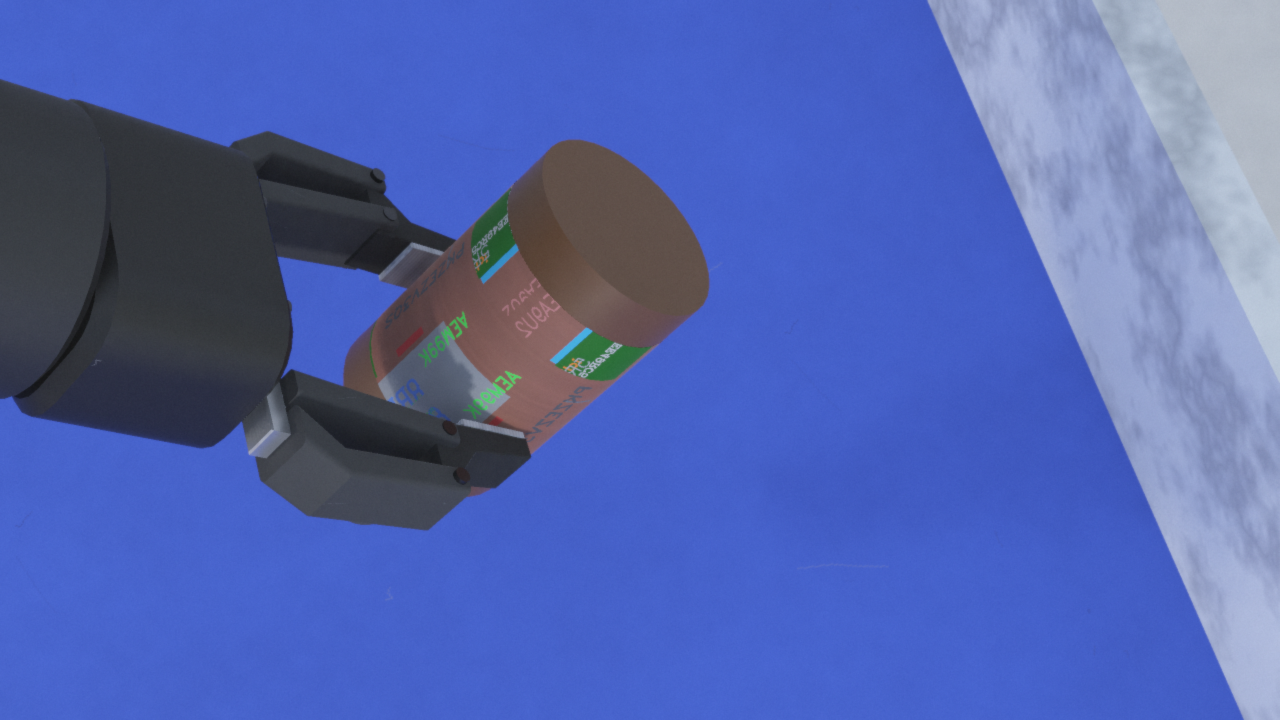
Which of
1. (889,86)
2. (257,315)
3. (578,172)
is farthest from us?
(889,86)

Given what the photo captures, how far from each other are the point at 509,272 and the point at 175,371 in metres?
0.098

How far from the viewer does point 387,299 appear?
0.723 metres

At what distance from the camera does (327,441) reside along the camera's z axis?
47.1 centimetres

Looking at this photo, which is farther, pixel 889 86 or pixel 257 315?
pixel 889 86

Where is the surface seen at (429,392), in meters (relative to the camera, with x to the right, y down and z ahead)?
(-0.058, 0.009, 0.525)

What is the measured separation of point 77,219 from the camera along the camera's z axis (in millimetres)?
424

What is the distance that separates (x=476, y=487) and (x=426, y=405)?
0.118ft

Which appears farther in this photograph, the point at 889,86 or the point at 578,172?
the point at 889,86

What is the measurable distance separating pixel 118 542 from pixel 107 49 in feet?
0.717

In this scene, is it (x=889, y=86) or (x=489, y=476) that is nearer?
(x=489, y=476)

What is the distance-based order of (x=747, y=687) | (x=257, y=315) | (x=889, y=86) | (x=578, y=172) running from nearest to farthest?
(x=257, y=315) → (x=578, y=172) → (x=747, y=687) → (x=889, y=86)

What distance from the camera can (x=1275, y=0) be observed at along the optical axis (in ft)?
6.200

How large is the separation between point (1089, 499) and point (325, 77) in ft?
1.129

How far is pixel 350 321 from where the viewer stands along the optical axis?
0.719 metres

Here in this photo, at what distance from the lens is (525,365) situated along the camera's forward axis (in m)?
0.512

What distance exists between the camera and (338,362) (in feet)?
2.333

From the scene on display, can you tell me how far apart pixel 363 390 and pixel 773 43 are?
30.8 cm

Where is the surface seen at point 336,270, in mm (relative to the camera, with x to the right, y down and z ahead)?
(-117, -34, 729)

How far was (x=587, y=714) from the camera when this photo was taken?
0.649 metres

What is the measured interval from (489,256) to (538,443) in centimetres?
6.3

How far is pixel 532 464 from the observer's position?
2.271 feet

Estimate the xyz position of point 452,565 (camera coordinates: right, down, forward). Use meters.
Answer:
(-0.067, 0.073, 0.674)
